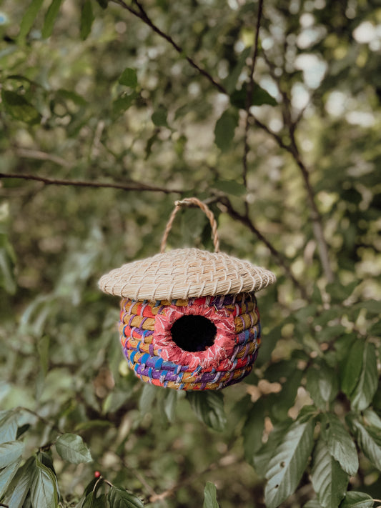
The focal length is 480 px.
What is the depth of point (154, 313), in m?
0.441
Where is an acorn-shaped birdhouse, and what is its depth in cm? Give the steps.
Location: (189, 314)
Edge pixels: (175, 202), (218, 388)
Size in pixels = √((218 - 175)² + (388 - 202)²) = 191 px
Physical size ≈ 17.5 cm
Distance = focal length × physical size / size in pixels = 480 × 17.5 / 191 = 44.0 cm
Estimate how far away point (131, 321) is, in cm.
45.8
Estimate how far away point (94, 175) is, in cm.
86.4
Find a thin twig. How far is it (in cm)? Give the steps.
Location: (265, 241)
Edge pixels: (223, 197), (309, 299)
Size in pixels = √((309 - 223)² + (299 - 197)²) = 133 px
Physical size ≈ 17.1 cm
Distance = focal length × physical size / size in pixels = 480 × 17.1 / 133 = 61.7 cm
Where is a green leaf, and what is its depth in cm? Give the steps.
Location: (366, 380)
Edge pixels: (359, 410), (373, 344)
Size in pixels = √((373 - 359)² + (410 - 344)²) = 67 px
Physical size ≈ 7.0 cm
Distance = focal length × physical size / size in pixels = 480 × 7.0 / 67 = 50.1 cm
